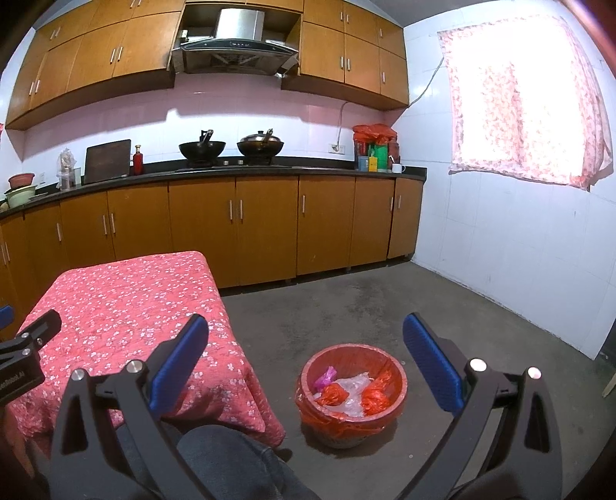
point (414, 120) or point (482, 267) farther away: Point (414, 120).
point (349, 303) or point (301, 329) in front: Point (301, 329).
proximity winner point (159, 160) vs point (444, 212): Point (159, 160).
straight-line distance point (360, 85) to point (159, 160): 1.68 metres.
distance point (349, 303) to point (444, 212): 1.11 metres.
